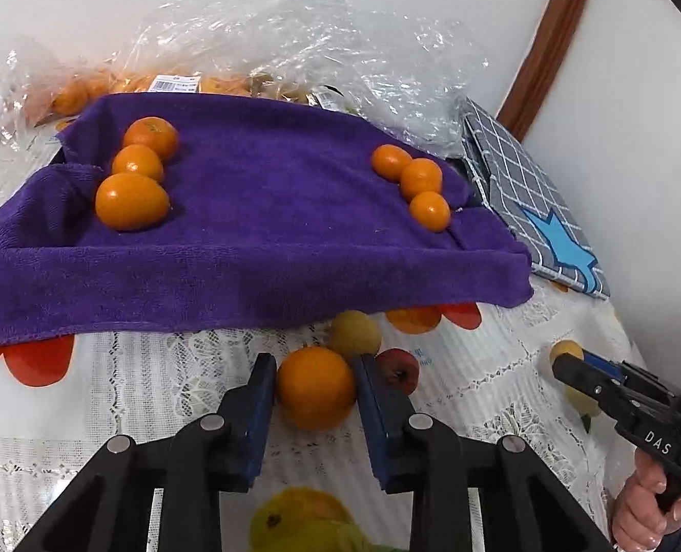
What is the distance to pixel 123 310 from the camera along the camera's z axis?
0.352ft

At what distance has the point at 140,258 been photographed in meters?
0.10

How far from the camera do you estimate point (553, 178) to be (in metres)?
0.53

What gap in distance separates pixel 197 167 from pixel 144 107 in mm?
91

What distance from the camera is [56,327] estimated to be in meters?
0.09

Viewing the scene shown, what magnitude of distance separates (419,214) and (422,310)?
80 millimetres

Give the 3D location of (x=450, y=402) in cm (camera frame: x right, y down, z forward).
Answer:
(5.9, 6.6, 15.1)

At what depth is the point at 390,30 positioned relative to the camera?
0.880ft

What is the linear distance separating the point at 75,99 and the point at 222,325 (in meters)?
0.32

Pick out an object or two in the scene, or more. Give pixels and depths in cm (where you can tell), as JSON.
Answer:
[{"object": "clear plastic bag", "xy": [218, 45]}, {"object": "orange", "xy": [315, 388], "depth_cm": 10.5}, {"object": "purple towel", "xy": [243, 235], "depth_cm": 17.4}]

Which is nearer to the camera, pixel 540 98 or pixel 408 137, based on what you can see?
pixel 408 137

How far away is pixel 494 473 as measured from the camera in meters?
0.06

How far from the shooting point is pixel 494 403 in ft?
0.52

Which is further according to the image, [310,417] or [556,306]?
[556,306]

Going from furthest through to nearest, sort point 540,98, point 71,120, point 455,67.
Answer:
point 540,98
point 455,67
point 71,120

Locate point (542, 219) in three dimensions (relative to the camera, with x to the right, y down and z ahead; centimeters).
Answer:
(27.8, -7.8, 36.3)

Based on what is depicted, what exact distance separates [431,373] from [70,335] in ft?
0.59

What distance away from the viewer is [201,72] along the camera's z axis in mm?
269
